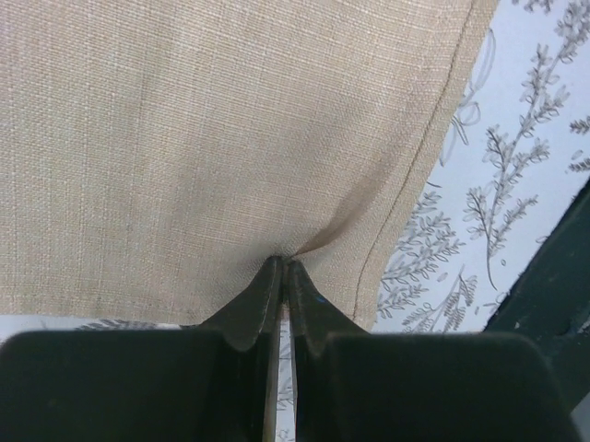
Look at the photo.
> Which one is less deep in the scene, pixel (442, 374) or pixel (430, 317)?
pixel (442, 374)
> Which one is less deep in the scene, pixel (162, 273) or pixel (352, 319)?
pixel (162, 273)
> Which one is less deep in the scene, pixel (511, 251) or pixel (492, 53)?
pixel (492, 53)
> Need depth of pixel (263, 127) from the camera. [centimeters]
12.8 cm
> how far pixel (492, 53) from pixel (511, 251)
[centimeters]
9.6 cm
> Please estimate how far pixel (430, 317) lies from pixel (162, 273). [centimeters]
13.3 cm
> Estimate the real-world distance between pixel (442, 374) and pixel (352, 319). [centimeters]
14.6 cm
